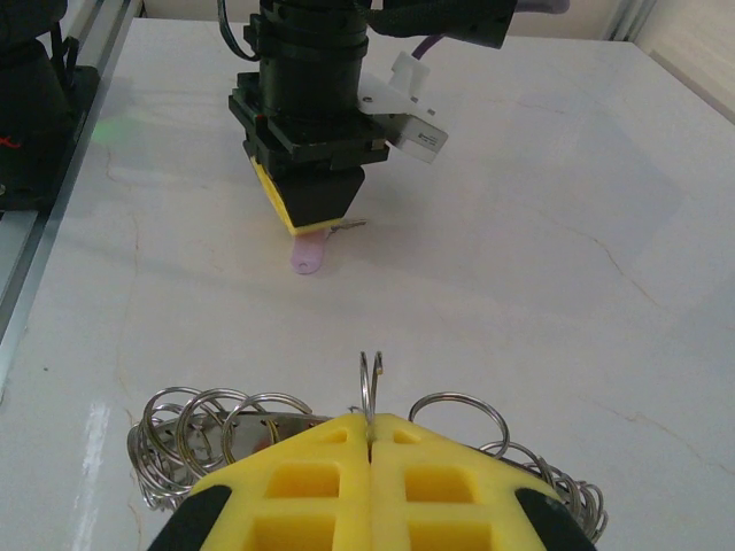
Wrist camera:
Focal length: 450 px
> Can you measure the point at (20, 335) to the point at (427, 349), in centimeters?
It comes to 24.1 cm.
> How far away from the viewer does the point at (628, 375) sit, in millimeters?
Approximately 288 mm.
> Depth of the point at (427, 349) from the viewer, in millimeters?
Roughly 283 mm.
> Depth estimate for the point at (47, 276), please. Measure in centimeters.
Its depth is about 28.6 cm.
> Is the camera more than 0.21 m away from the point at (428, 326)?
yes
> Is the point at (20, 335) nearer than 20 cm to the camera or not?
no
